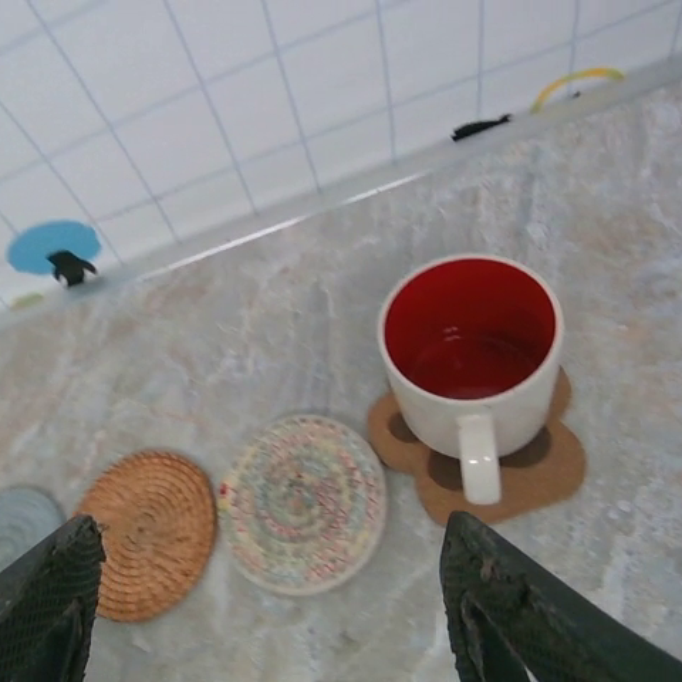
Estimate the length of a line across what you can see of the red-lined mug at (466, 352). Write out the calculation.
Physical size ~ 10.6 cm
Opposite edges: (441, 452), (491, 255)
Size in the image = sqrt((491 - 441)**2 + (452 - 255)**2) = 203 px
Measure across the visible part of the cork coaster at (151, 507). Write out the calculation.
Physical size ~ 10.5 cm
Opposite edges: (134, 454), (167, 609)
Size in the image = sqrt((167 - 134)**2 + (609 - 454)**2) = 158 px
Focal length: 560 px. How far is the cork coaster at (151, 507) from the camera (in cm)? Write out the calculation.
Distance = focal length * physical size / size in the image = 560 * 10.5 / 158 = 37.2 cm
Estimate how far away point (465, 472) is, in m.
0.251
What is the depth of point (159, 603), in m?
0.329
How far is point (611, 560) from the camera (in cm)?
26.9
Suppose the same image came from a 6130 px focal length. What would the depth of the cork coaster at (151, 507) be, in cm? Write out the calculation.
Distance = focal length * physical size / size in the image = 6130 * 10.5 / 158 = 407.4 cm
